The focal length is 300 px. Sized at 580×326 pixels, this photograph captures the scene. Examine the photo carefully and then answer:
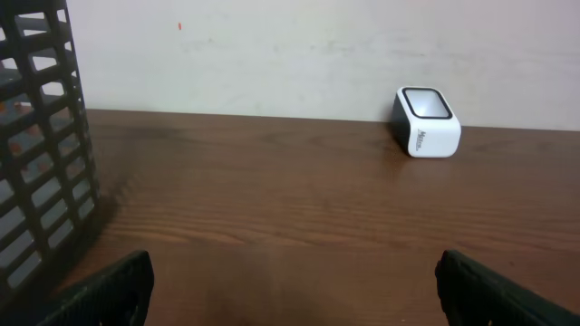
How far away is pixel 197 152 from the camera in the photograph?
0.485 meters

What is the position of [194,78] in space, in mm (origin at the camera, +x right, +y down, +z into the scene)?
(-195, -170, 580)

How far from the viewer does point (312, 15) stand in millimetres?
524

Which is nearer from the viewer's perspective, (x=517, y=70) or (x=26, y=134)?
(x=26, y=134)

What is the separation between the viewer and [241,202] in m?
0.383

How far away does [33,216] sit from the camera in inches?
8.57

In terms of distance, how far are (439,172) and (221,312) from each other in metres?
0.384

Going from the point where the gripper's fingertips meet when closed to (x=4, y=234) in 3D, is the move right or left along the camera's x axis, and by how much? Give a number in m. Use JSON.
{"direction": "left", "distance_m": 0.193}

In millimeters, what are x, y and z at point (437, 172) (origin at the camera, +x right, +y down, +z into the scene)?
(231, 13, 469)

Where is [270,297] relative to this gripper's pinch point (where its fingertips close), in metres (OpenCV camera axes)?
(-0.020, 0.089, 0.176)

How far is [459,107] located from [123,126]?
0.675 m

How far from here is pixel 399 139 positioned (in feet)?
1.805

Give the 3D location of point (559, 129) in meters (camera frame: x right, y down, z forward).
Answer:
(0.591, -0.078, 0.645)

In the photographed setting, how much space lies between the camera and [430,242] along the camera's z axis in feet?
1.113

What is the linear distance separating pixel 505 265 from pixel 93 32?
0.727 meters

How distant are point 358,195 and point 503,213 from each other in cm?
19.2

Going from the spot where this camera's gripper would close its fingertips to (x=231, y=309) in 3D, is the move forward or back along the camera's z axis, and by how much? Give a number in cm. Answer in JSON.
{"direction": "forward", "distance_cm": 16.5}

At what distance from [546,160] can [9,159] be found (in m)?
0.716

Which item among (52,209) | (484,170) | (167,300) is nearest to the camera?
(52,209)

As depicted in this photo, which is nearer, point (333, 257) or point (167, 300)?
point (167, 300)

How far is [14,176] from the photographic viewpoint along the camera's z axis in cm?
19.5

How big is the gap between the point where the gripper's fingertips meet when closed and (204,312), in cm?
20.2

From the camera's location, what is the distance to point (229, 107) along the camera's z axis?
0.613 meters

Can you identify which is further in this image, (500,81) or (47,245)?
(500,81)

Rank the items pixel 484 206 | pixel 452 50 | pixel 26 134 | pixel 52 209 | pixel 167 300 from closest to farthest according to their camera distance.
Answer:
pixel 26 134 < pixel 52 209 < pixel 167 300 < pixel 484 206 < pixel 452 50

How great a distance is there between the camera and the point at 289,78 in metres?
0.583

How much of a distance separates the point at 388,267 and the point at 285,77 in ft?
1.340
